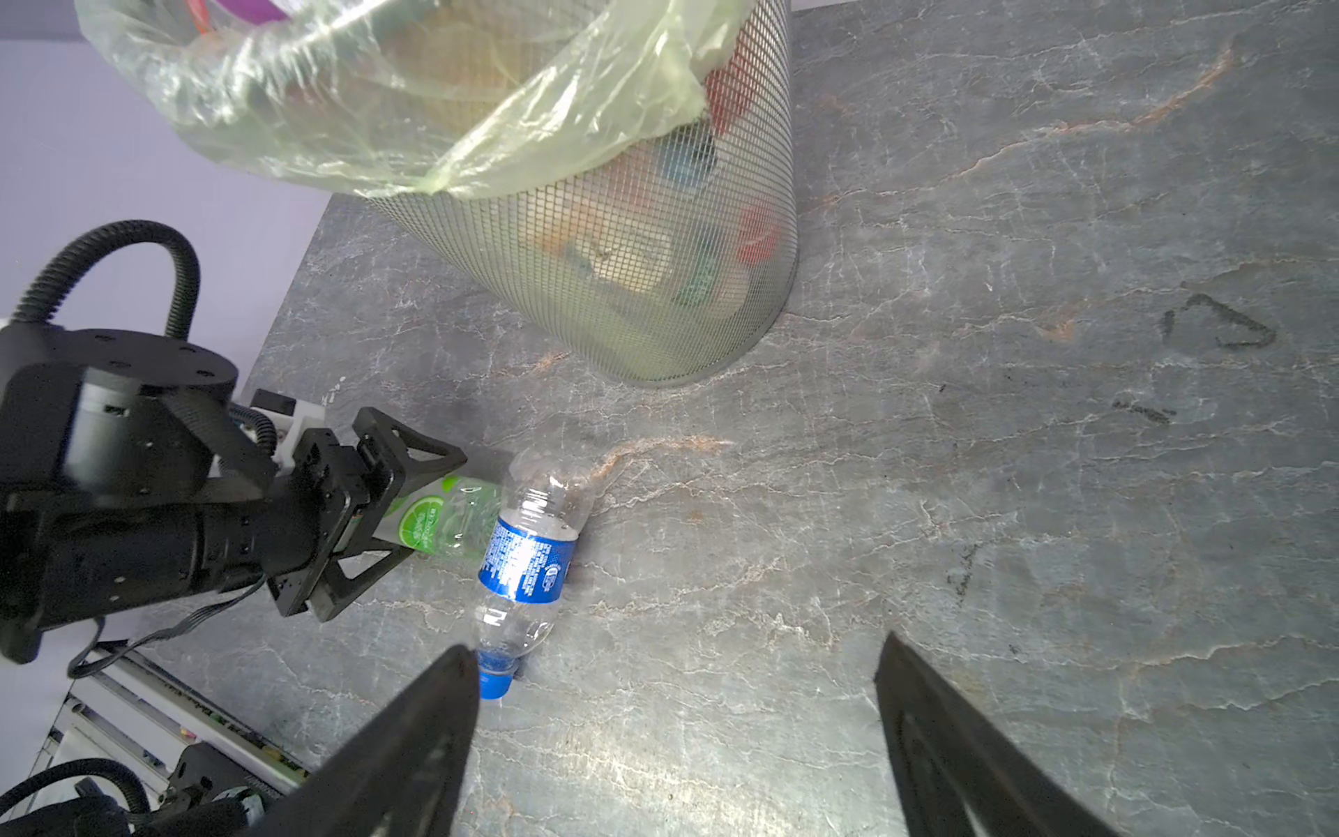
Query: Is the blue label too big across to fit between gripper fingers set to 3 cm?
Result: yes
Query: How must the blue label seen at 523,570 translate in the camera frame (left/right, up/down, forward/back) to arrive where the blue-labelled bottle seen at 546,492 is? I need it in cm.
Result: right by 1.2 cm, then up by 4.6 cm, then forward by 1.1 cm
